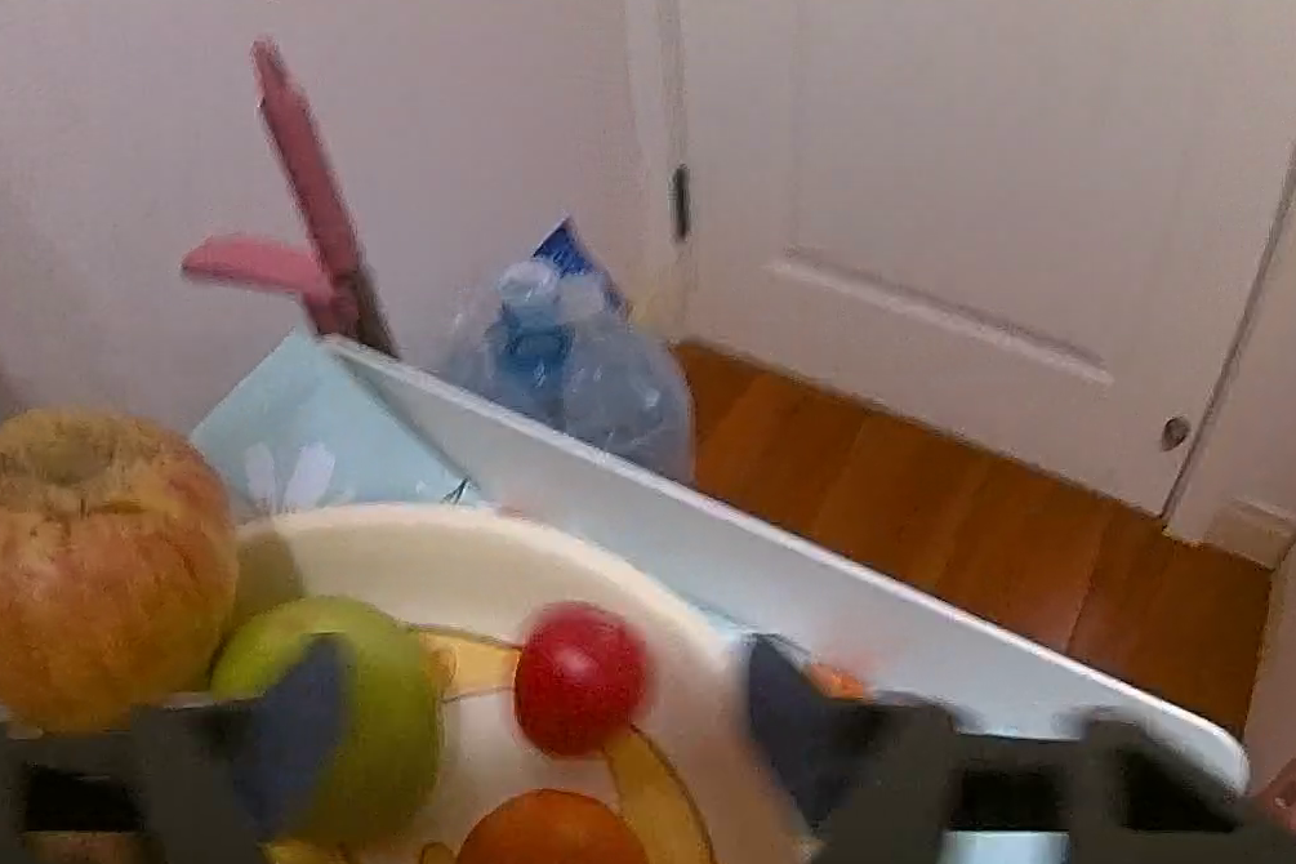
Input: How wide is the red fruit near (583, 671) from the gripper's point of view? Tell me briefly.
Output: Somewhere near 2.9 cm.
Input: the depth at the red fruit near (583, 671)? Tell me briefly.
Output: I'd say 20.1 cm.
